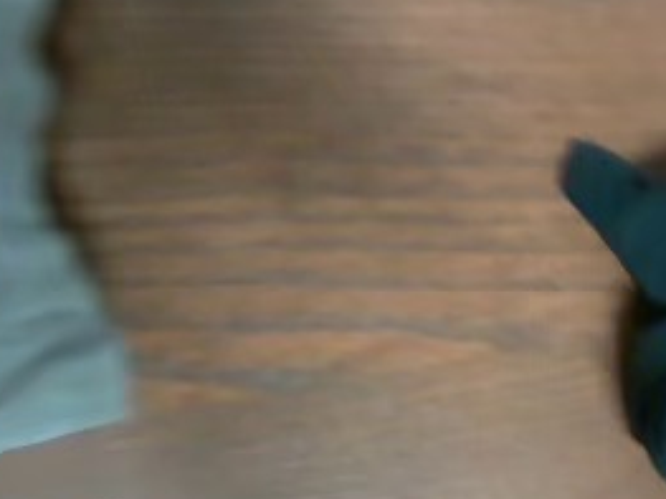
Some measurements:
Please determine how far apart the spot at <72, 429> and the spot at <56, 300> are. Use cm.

Roughly 3.5 centimeters.

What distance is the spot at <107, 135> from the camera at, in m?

0.294 meters, roughly.

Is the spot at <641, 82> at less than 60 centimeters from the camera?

yep

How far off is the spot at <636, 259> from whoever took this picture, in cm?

Roughly 29.6 centimeters from the viewpoint.

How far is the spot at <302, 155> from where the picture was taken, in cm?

Roughly 30.0 centimeters.

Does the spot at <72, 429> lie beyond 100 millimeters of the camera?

yep

